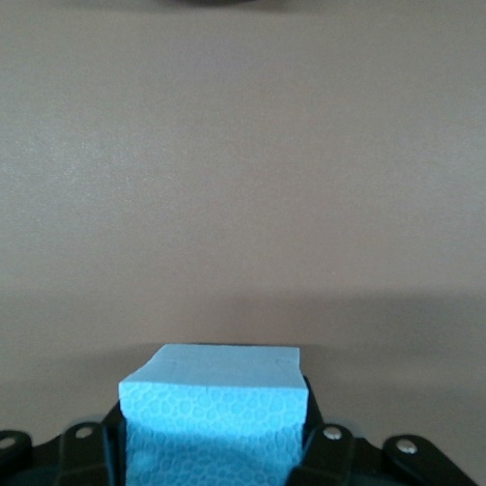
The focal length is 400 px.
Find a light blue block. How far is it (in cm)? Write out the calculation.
Location: (215, 413)
Endpoints: (127, 420), (304, 420)
Apparent size = 304 - 127 = 177 px
True size ≈ 5.6 cm
Distance = focal length · true size / apparent size = 400 · 5.6 / 177 = 12.7 cm
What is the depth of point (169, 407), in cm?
12.7
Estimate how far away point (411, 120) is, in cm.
19.4
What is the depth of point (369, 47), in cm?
19.3
